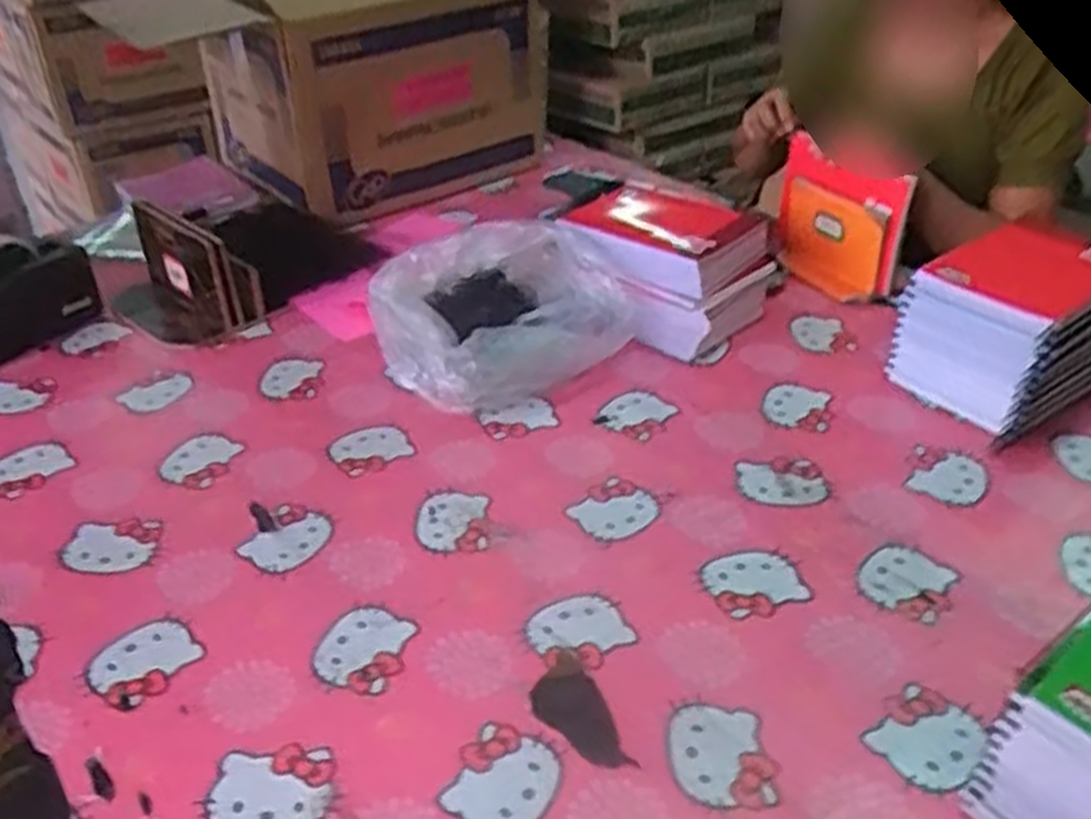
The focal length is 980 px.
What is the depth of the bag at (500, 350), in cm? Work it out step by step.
Opposite edges: (381, 355), (612, 273)
Actual size ≈ 27.1 cm
Size in the image = √((612 − 381)² + (355 − 273)²) = 245 px
Depth = focal length × actual size ÷ size in the image = 980 × 27.1 ÷ 245 = 108.4 cm
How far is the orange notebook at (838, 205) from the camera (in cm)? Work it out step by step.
Opposite edges: (795, 131), (886, 296)
Actual size ≈ 23.5 cm
Size in the image = √((886 − 795)² + (296 − 131)²) = 188 px
Depth = focal length × actual size ÷ size in the image = 980 × 23.5 ÷ 188 = 122.5 cm
